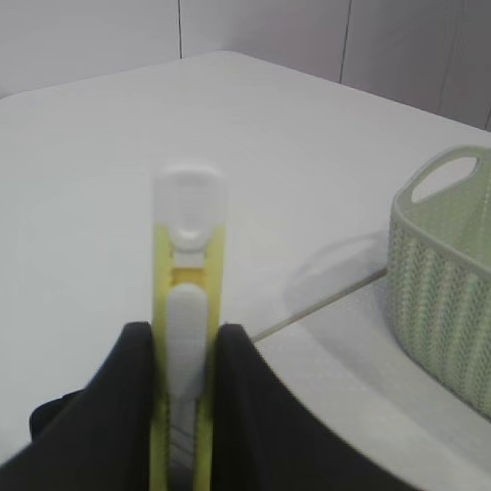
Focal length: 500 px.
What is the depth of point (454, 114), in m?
1.427
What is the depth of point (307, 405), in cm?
27.5
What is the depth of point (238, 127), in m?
0.607
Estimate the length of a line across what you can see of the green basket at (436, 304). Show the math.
Physical span ≈ 13.0 cm
Edge pixels: (444, 153), (444, 385)
Span in the image = 385 − 153 = 232 px
